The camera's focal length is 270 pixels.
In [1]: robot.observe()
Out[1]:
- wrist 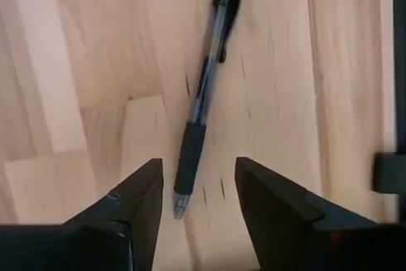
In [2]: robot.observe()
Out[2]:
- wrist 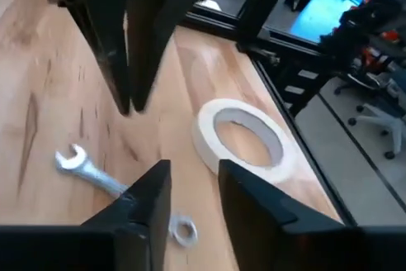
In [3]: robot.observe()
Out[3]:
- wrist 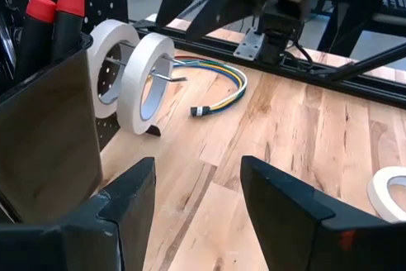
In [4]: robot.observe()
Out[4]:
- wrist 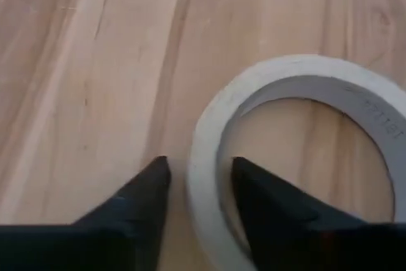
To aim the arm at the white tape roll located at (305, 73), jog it 3.9 centimetres right and 3.9 centimetres up.
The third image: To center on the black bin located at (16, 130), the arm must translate left.
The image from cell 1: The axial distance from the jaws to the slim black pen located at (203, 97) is 4.4 centimetres.
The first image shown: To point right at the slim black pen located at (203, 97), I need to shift 0.5 centimetres right and 2.0 centimetres up.
